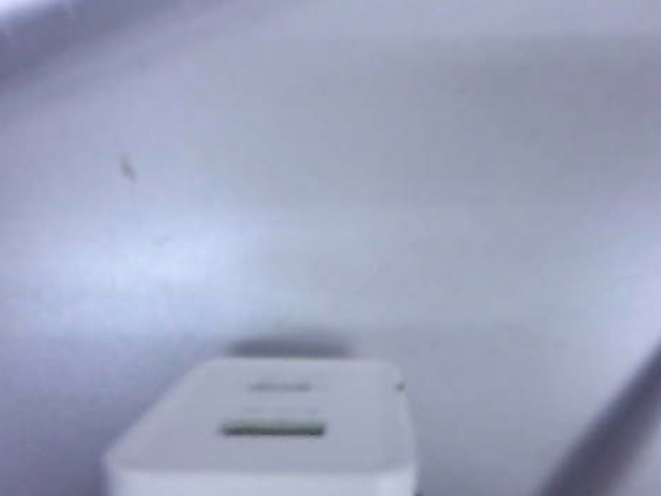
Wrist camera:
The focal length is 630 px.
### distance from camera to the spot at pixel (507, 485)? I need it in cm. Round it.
11 centimetres

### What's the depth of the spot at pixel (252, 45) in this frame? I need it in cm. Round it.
11 centimetres

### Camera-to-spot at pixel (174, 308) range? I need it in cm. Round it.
11 centimetres

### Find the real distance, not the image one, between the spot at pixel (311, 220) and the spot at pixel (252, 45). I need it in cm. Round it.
3 centimetres

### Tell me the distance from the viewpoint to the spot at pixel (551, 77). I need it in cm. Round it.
11 centimetres

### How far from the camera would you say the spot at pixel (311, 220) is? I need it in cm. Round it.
11 centimetres

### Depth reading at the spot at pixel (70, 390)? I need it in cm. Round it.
11 centimetres

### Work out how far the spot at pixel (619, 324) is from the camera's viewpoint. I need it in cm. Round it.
11 centimetres

